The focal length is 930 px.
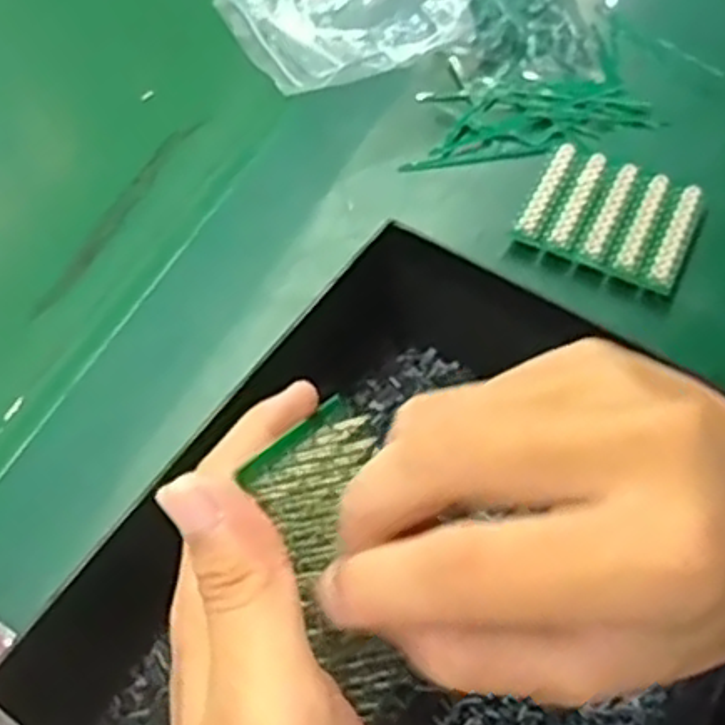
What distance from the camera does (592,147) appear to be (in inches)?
21.77

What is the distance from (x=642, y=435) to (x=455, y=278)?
197 millimetres

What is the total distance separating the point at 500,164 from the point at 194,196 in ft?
0.573

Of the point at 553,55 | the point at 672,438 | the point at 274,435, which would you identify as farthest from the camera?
the point at 553,55

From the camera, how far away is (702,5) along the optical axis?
0.782 m

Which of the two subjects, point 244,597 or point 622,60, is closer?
point 244,597

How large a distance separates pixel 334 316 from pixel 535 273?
0.472 ft

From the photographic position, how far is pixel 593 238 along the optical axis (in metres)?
0.500

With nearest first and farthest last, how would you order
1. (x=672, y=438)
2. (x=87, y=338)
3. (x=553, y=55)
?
(x=672, y=438), (x=87, y=338), (x=553, y=55)

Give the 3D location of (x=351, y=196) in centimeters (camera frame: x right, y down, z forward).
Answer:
(-0.7, -9.2, 52.9)

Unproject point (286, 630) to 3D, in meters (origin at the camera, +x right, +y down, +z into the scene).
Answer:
(-0.016, 0.057, 0.194)

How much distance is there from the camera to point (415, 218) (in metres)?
0.513

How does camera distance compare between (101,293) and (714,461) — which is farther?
(101,293)

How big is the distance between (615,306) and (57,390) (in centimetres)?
28.4

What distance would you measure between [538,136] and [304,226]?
0.498ft

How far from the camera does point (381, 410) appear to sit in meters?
0.387

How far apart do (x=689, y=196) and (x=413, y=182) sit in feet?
0.488

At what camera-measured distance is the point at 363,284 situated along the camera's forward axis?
422 mm

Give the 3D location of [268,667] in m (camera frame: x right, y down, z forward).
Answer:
(-0.020, 0.063, 0.188)

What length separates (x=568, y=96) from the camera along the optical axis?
58.5cm

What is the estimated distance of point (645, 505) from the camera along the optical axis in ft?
0.581

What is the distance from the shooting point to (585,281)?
1.620 ft

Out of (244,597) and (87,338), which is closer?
(244,597)
